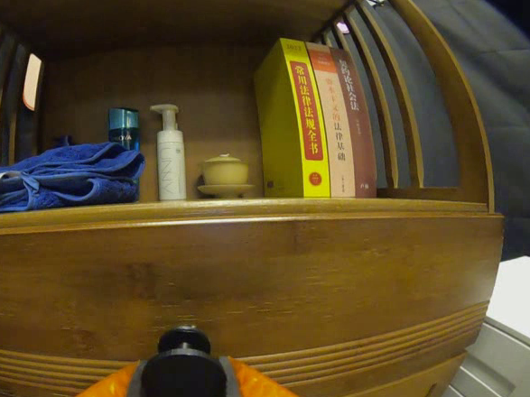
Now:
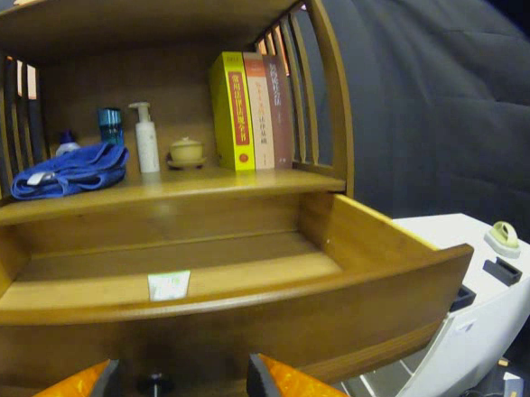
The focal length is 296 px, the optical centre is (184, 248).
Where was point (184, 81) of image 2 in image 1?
[224, 87]
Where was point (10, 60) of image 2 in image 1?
[9, 39]
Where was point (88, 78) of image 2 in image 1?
[104, 76]
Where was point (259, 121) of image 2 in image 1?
[334, 128]
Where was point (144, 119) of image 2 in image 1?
[169, 127]
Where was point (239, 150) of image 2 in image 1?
[309, 166]
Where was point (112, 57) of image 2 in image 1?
[136, 54]
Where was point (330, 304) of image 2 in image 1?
moved
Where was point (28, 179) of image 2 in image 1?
out of view
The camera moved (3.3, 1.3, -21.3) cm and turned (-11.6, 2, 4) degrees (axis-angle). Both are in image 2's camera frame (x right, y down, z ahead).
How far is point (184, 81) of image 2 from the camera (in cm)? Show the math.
In image 1: (224, 87)
Lens distortion: too large to triangulate
Depth by eye ≈ 64.7 cm
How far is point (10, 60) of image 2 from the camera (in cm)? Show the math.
In image 1: (9, 39)
Lens distortion: too large to triangulate
Depth by eye ≈ 44.0 cm
